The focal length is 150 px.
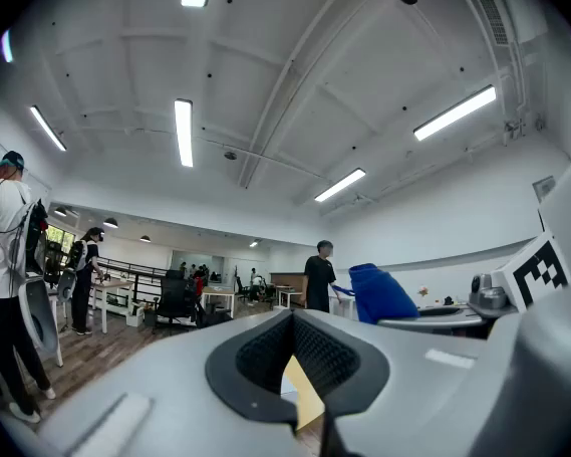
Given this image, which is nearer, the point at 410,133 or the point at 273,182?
the point at 410,133

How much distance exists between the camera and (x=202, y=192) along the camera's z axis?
3.40m

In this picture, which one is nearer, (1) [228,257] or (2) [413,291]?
(2) [413,291]

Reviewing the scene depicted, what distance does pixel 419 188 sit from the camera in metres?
2.56

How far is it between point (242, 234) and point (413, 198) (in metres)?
4.04

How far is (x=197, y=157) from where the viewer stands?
3.10 m

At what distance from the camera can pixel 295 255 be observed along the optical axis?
21.869ft

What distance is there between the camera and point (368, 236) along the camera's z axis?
3.60m

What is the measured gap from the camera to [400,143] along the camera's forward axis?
6.973ft

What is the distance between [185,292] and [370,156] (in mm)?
4719

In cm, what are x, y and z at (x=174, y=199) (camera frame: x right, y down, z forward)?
(-256.8, -69.2, 304.2)

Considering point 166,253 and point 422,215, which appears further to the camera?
point 166,253

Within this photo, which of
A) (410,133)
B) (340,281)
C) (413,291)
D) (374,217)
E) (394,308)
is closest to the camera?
(394,308)

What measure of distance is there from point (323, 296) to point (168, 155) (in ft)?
14.52

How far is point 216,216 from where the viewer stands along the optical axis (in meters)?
3.41

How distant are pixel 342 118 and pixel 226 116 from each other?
6.336ft

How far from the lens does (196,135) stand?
2528 millimetres

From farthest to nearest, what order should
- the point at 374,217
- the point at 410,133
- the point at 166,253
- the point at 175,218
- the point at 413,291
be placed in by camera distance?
the point at 166,253, the point at 374,217, the point at 175,218, the point at 413,291, the point at 410,133

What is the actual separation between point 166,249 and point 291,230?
5.30 meters

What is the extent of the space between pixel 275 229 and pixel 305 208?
1.33m

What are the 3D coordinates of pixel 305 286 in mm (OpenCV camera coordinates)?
(302, 891, 2185)

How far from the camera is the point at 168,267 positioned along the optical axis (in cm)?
520.1

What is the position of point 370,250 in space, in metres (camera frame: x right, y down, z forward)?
(2.162, 0.549, 3.463)
